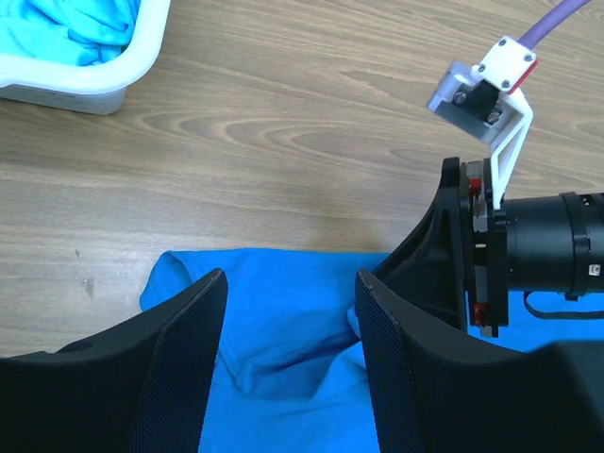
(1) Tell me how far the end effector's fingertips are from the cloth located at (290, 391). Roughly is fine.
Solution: 16 cm.
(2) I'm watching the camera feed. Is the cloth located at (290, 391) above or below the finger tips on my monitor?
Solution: Below.
